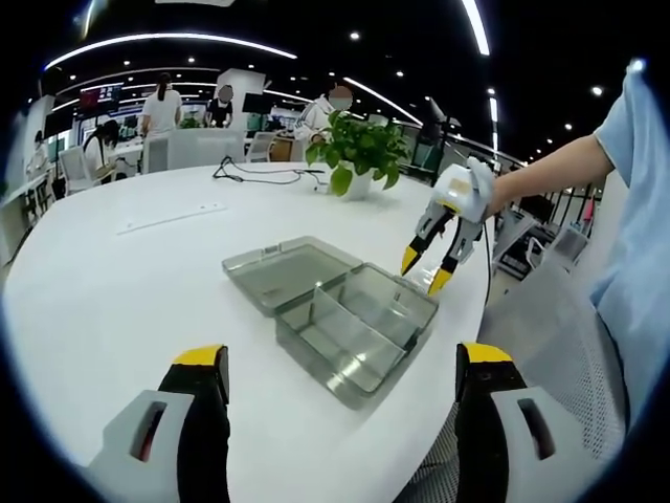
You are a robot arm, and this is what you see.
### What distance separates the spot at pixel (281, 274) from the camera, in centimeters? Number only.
27.3

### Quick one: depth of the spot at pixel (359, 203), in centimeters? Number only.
72.5

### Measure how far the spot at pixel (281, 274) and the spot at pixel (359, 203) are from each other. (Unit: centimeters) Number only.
50.8

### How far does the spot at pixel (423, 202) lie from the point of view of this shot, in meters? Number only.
1.032

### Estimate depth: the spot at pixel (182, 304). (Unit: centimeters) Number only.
21.1

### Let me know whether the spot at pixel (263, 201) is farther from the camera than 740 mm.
no

